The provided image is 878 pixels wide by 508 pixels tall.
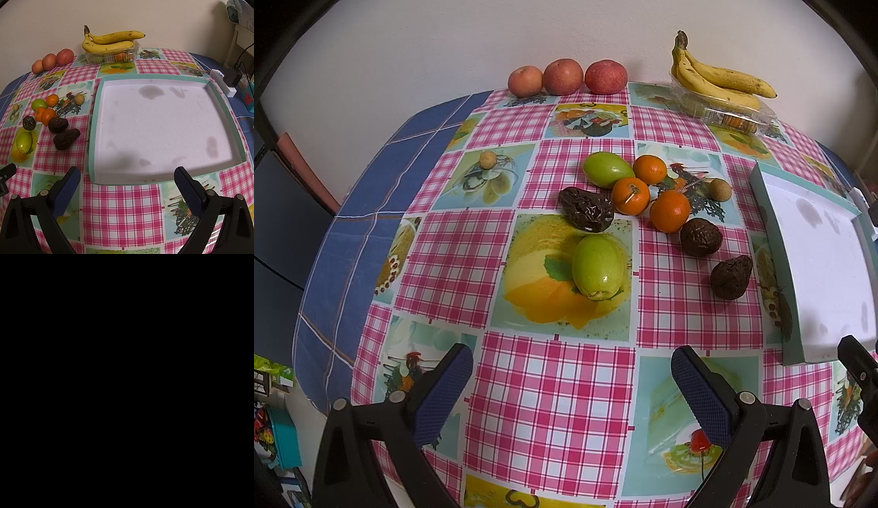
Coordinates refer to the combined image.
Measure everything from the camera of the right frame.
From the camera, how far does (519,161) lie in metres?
0.27

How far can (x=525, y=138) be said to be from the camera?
0.29 metres

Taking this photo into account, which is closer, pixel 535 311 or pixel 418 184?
pixel 535 311

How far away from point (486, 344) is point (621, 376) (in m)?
0.11

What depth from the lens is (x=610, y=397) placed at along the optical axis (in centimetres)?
15.6

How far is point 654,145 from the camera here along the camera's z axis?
25.8cm

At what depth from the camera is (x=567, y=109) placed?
1.027 ft

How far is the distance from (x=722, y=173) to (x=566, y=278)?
23.5 centimetres

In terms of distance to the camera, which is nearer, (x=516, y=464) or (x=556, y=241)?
(x=516, y=464)

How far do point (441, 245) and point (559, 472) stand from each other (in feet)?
0.79

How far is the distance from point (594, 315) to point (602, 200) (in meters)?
0.10

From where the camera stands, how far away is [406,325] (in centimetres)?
19.6

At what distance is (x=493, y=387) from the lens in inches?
6.52

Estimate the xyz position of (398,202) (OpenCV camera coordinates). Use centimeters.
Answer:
(-25.2, -10.7, 27.7)

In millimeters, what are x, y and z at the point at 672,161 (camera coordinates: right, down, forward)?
(123, -137, 247)

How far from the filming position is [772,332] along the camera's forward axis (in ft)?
0.52

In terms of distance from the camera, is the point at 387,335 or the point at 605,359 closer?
the point at 605,359
